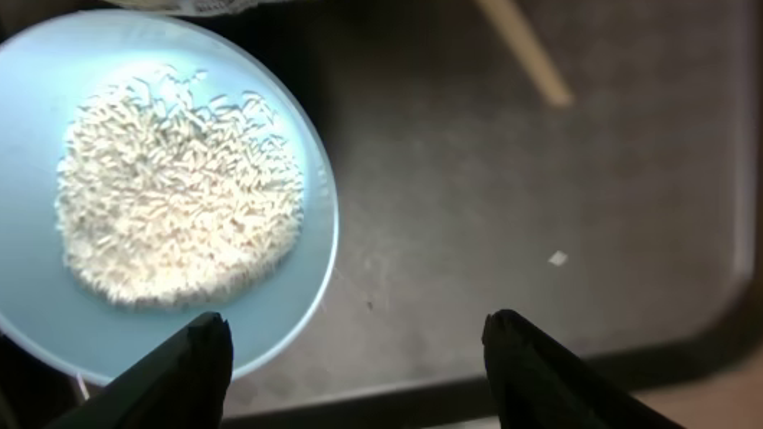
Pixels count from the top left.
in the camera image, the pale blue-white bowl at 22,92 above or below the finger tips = above
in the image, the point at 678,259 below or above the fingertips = above
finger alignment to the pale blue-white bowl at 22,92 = 10 centimetres left, then 3 centimetres up
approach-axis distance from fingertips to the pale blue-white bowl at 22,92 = 7 centimetres
